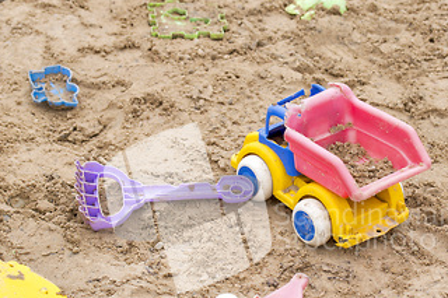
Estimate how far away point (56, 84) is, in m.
3.844
